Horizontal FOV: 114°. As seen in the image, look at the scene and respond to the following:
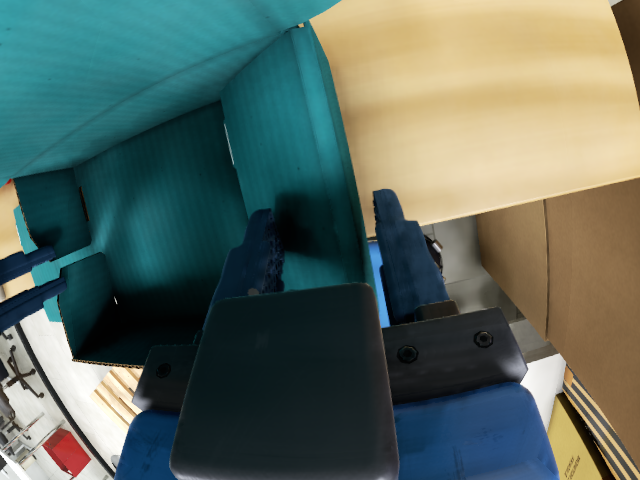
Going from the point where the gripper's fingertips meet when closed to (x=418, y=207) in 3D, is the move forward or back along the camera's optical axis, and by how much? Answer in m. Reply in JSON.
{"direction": "forward", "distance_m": 0.045}

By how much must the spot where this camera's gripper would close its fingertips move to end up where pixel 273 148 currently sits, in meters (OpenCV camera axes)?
(-0.025, -0.035, -0.009)

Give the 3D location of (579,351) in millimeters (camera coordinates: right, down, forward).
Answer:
(469, 202, 424)

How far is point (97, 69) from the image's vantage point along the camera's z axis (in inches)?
3.58

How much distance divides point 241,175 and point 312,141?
0.219 ft

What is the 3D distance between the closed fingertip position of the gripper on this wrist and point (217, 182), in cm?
10.2

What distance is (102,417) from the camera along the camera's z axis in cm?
179.5

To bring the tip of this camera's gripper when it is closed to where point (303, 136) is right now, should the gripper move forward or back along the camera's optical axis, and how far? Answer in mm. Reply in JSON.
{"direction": "back", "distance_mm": 27}

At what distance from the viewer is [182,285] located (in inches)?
9.71

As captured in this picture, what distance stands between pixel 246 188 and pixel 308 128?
0.219 ft

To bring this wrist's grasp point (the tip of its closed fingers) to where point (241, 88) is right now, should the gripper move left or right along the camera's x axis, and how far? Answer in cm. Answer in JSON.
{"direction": "left", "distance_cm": 4.4}

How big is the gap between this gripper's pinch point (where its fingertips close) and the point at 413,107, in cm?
9.9

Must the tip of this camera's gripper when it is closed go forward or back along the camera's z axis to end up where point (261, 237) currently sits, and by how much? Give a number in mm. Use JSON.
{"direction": "back", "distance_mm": 25}

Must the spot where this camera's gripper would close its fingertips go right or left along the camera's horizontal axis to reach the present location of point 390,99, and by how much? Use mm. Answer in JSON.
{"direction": "right", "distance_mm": 42}

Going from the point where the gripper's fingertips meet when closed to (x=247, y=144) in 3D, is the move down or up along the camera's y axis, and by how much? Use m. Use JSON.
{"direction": "up", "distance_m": 0.043}

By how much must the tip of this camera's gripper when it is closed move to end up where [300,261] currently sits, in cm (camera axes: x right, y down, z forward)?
(-1.3, 1.9, 0.3)

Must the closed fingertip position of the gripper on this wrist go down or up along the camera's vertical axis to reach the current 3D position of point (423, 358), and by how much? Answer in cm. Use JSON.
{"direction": "down", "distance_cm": 3.4}

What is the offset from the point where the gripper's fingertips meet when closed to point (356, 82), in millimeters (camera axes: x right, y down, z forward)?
(20, -93, 31)

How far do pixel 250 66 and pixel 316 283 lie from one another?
0.373ft

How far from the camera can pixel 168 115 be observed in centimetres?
19.8
